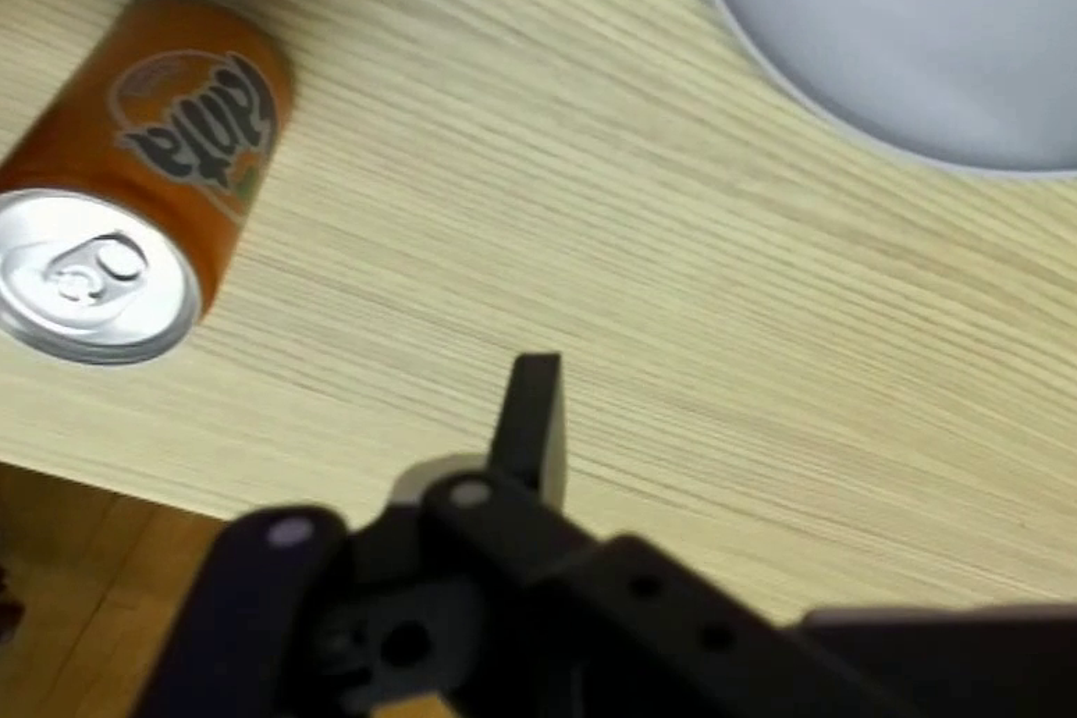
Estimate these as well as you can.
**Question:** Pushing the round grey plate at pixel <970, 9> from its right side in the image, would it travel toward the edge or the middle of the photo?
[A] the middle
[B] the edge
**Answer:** A

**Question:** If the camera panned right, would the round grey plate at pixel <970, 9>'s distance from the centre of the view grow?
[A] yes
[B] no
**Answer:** B

